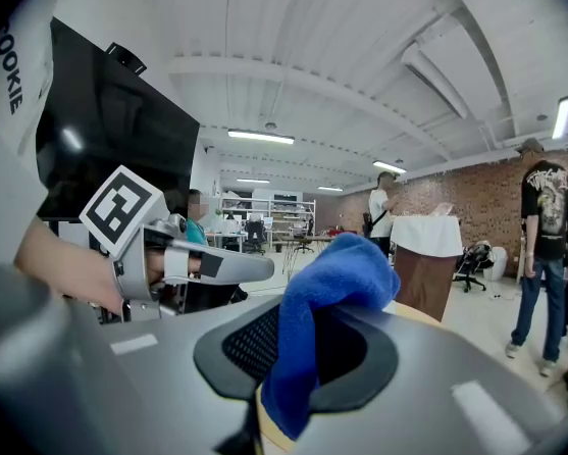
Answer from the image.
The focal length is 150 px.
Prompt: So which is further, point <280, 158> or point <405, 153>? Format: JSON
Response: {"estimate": "point <280, 158>"}

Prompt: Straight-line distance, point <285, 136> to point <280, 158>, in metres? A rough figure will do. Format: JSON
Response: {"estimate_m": 1.9}

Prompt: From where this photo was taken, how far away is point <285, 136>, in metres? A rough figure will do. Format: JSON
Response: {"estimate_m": 2.5}

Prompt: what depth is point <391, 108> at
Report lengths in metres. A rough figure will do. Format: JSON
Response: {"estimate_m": 1.8}

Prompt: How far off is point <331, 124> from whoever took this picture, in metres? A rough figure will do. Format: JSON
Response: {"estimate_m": 2.6}

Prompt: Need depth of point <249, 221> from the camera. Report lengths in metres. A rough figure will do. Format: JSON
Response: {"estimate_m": 4.3}

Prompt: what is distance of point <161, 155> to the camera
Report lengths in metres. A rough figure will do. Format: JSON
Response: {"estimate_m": 0.7}

